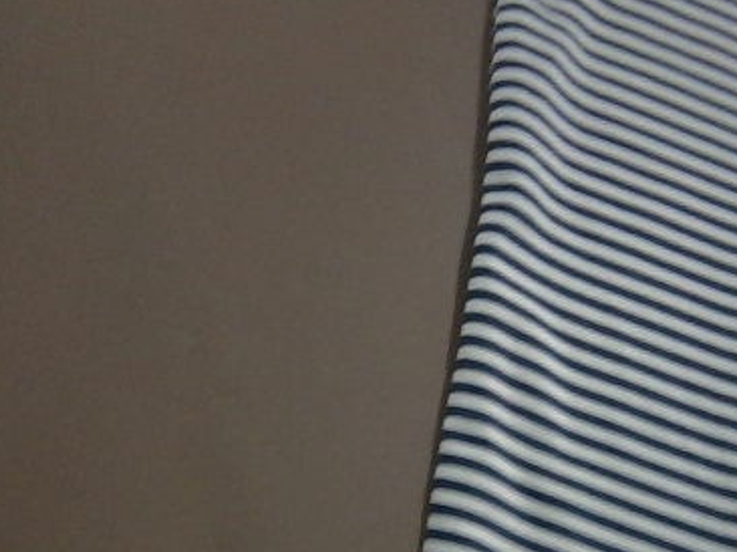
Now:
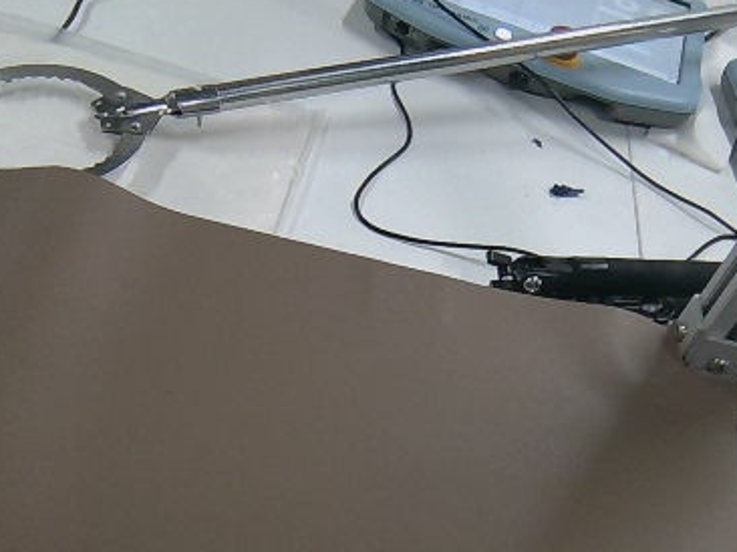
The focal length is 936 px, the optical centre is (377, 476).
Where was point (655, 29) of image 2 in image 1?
out of view
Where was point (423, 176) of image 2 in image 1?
out of view
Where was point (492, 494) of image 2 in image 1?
out of view
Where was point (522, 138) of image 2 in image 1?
out of view
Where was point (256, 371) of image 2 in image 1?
out of view
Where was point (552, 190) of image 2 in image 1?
out of view
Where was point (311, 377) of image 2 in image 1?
out of view
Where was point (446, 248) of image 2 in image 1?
out of view
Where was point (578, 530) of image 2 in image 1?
out of view
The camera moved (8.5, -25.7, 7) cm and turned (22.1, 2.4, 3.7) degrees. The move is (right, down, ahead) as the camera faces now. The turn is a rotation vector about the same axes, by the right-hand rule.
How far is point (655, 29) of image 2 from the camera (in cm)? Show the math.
Same point in image 1: out of view, so can't triangulate
Depth ≈ 76.7 cm
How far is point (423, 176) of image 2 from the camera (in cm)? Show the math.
Same point in image 1: out of view, so can't triangulate
Depth ≈ 71.0 cm
